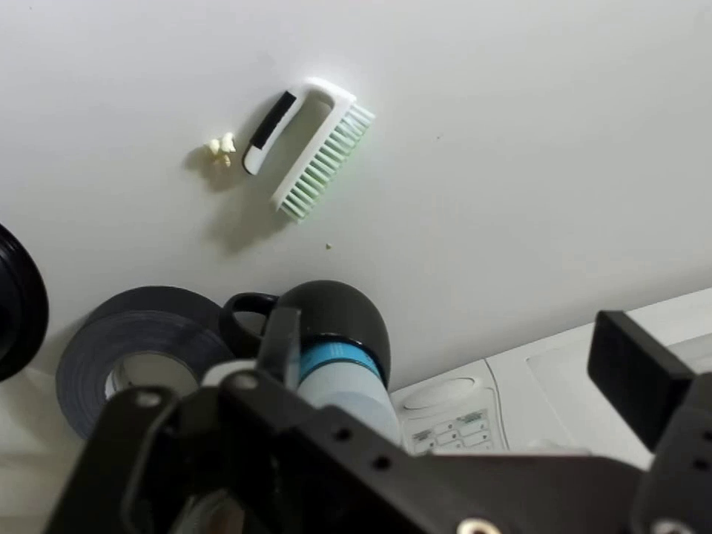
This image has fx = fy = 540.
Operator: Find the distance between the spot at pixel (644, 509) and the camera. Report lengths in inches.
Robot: 2.9 in
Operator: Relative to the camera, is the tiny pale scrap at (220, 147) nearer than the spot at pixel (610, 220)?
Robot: Yes
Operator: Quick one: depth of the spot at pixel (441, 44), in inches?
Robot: 16.1 in
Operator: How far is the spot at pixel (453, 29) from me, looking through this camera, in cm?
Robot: 40.7 cm
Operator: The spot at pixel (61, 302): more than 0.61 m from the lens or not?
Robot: No
